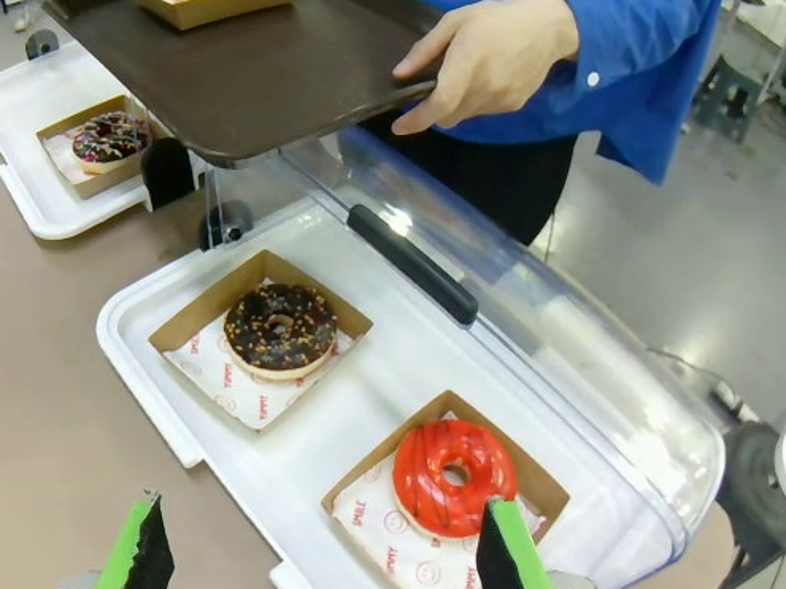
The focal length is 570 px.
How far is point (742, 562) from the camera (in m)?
1.013
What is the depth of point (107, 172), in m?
0.582
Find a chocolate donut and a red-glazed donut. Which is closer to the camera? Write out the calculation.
Chocolate donut: at (281, 327), depth ~ 47.7 cm
Red-glazed donut: at (446, 508), depth ~ 38.6 cm
Comparison: 38.6 < 47.7
Closer: red-glazed donut
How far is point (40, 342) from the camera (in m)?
0.496
